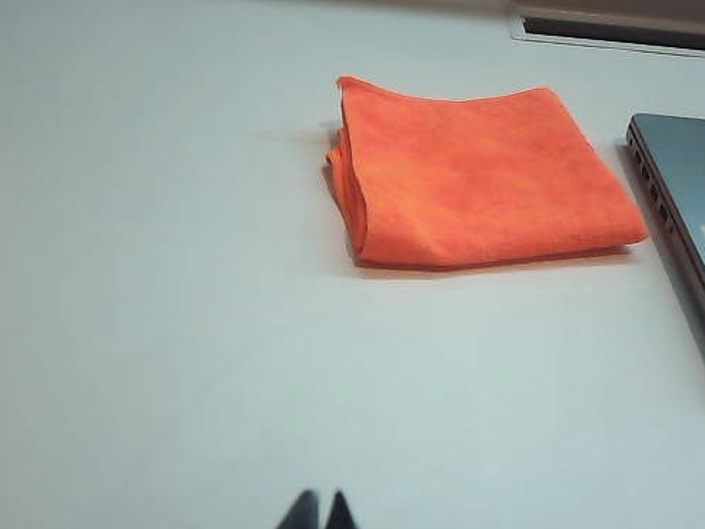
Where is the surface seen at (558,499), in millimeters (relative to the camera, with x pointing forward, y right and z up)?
(229, 73, -84)

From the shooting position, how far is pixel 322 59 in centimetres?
52.7

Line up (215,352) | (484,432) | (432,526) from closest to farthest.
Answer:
(432,526), (484,432), (215,352)

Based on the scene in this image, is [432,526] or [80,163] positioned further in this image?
[80,163]

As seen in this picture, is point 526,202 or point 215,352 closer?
point 215,352

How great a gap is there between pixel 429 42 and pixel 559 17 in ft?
0.567

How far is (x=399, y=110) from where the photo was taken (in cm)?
41.6

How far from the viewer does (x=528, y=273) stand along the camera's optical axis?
0.327 meters

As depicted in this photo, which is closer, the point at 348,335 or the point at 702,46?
the point at 348,335

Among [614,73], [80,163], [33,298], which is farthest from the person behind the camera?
[614,73]

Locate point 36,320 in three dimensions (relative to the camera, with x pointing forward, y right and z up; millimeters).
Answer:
(289, -135, -24)

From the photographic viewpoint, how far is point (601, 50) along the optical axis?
0.578 metres

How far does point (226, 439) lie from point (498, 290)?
5.80 inches

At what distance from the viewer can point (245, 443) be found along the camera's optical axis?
24.3 centimetres

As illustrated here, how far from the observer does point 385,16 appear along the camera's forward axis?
616mm

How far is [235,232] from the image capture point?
0.344m

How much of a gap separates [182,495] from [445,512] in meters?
0.090

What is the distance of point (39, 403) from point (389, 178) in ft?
0.653

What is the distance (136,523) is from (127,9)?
50.0 cm

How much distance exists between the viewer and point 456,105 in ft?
1.417

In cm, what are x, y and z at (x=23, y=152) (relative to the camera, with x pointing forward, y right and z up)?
(39.4, -19.3, 6.6)

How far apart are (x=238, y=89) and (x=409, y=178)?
17.8cm

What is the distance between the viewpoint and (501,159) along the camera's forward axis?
38.7cm
